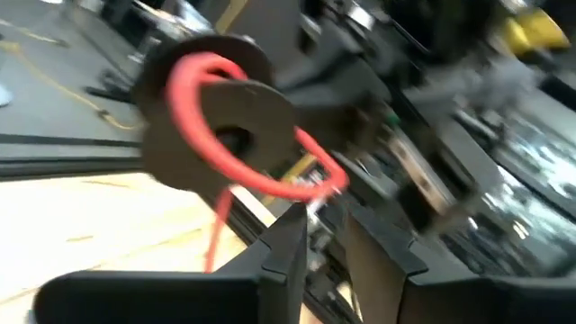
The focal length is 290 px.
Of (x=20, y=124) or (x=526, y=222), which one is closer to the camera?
(x=20, y=124)

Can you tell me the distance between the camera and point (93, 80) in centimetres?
257.9

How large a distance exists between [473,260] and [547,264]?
62.8 cm

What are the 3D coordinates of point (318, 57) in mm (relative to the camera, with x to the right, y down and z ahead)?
(16, -62, 168)

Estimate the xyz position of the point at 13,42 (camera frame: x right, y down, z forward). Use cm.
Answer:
(-212.9, -93.9, 222.2)

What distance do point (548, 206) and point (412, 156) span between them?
3.751m

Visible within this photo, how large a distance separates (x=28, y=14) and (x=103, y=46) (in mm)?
709

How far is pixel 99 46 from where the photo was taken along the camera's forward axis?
3351mm

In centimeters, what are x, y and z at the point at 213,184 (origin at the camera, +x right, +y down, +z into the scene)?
(-3.7, 0.9, 14.1)

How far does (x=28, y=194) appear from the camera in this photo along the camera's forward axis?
33.3 centimetres

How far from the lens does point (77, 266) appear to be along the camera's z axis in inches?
11.96

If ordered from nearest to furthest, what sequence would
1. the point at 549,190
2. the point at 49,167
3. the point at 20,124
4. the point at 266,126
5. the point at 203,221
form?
the point at 266,126 < the point at 49,167 < the point at 203,221 < the point at 20,124 < the point at 549,190

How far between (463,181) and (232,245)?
0.451m

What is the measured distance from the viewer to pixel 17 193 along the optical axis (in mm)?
324

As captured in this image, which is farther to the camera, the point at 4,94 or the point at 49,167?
the point at 4,94

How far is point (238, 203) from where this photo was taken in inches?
24.38

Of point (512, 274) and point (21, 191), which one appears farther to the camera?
point (512, 274)

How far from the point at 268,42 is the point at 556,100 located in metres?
2.934

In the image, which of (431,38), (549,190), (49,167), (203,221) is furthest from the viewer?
(549,190)

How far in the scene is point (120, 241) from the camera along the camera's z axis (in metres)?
0.365

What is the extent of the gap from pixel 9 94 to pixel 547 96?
442.9 centimetres

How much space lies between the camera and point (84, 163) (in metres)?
0.412

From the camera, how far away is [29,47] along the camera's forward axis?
2.317 m
